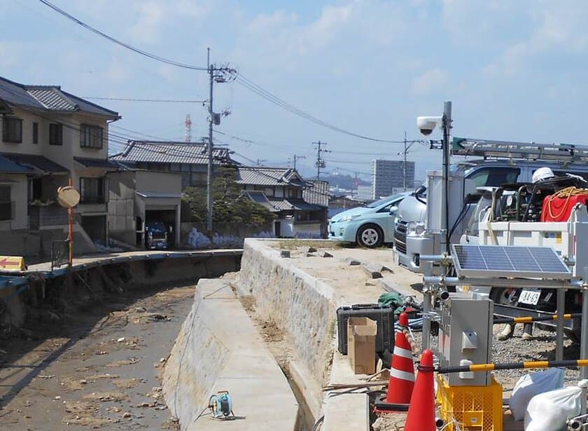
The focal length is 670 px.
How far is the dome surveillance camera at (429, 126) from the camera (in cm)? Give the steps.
Opposite edges: (416, 124), (442, 124)
Physical size: about 33.4 cm
Size in pixels = 442 - 416 = 26 px
Distance = focal length * physical size / size in pixels = 670 * 33.4 / 26 = 860.7 cm
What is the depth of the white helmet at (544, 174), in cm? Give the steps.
Opposite edges: (531, 180), (554, 174)
Physical size: about 30.5 cm
Size in pixels = sqrt((554 - 531)^2 + (180 - 174)^2) = 24 px
Distance = focal length * physical size / size in pixels = 670 * 30.5 / 24 = 851.5 cm
